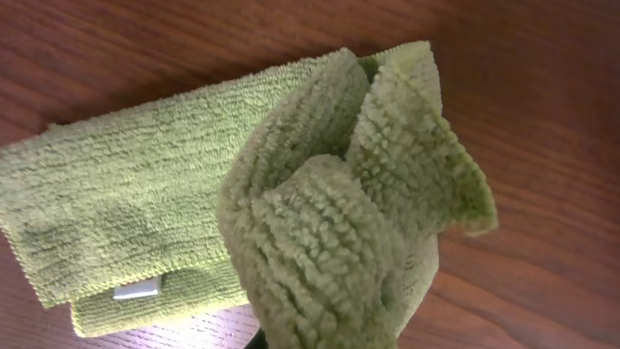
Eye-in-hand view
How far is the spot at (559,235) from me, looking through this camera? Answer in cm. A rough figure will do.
18 centimeters
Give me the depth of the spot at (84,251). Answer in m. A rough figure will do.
0.14 meters
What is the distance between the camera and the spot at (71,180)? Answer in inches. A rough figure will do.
6 inches
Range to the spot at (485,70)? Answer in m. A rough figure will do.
0.16 meters
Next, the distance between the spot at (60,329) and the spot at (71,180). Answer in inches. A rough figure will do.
3 inches
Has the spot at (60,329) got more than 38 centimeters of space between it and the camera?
no
